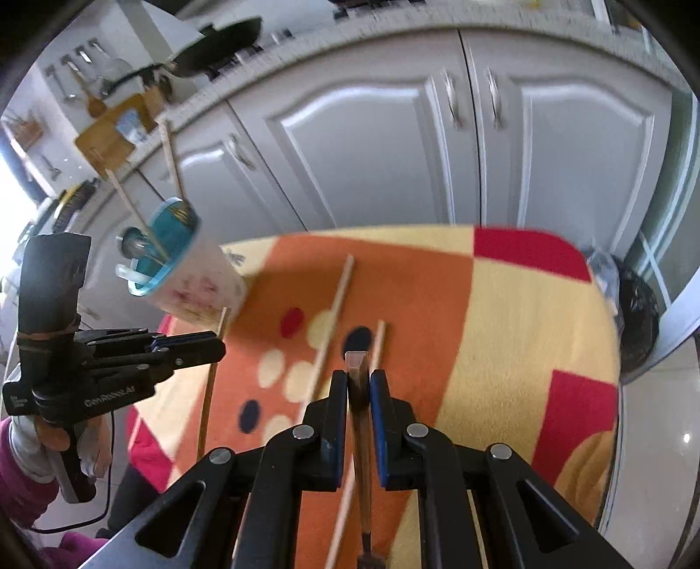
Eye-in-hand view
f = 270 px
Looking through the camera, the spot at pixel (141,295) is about 221 mm away.
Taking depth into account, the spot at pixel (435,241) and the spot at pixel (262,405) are 243 mm apart.
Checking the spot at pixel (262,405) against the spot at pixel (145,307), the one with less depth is the spot at pixel (262,405).
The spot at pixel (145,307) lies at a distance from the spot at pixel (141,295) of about 612 mm.
